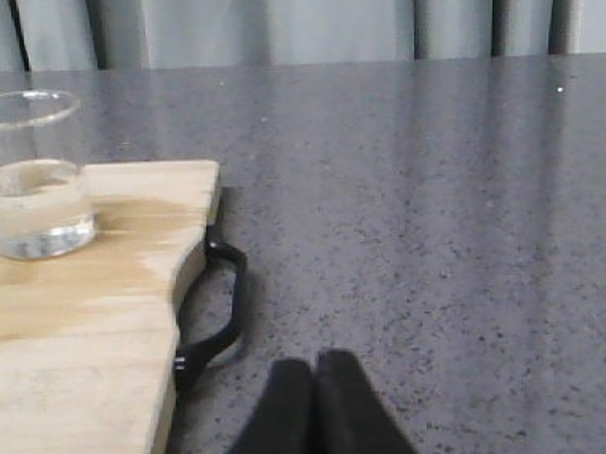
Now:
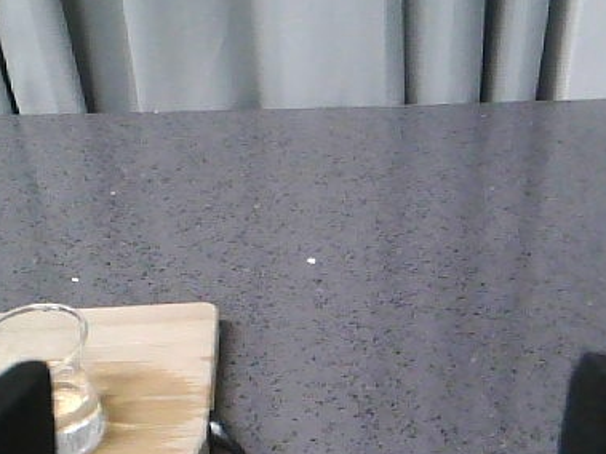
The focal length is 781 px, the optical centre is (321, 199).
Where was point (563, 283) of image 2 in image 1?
[580, 159]
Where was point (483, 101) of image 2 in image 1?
[495, 55]
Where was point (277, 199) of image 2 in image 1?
[284, 115]
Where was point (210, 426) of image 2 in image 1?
[207, 237]
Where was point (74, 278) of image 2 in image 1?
hidden
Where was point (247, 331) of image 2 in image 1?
[249, 193]
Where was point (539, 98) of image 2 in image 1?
[551, 52]
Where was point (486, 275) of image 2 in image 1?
[499, 156]
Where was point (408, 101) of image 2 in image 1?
[418, 57]
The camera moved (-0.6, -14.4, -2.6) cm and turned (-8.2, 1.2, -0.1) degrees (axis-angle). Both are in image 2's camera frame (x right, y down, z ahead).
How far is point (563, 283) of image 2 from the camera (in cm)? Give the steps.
Match in image 1: (580, 159)
Lens distortion: small
Without the rotation = (580, 159) rotated by (8.2, -1.2, 0.1) degrees = (567, 46)
Parallax in y = 46 - 283 = -237 px
Pixels from centre = 46 - 199 = -153 px
Depth = (focal length · move down - pixels from centre · move ahead) / parallax = (781 · (-14.4) - (-153) · (-2.6)) / (-237) = (-11246.4 - 397.8) / (-237) = -11644.2 / (-237) = 49.1 cm
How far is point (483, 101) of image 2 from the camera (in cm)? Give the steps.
Match in image 1: (495, 55)
Lens distortion: small
Without the rotation = (495, 55) rotated by (8.2, -1.2, 0.1) degrees = (484, -63)
Parallax in y = -63 - 101 = -164 px
Pixels from centre = -63 - 199 = -262 px
Depth = (focal length · move down - pixels from centre · move ahead) / parallax = (781 · (-14.4) - (-262) · (-2.6)) / (-164) = (-11246.4 - 681.2) / (-164) = -11927.6 / (-164) = 72.7 cm
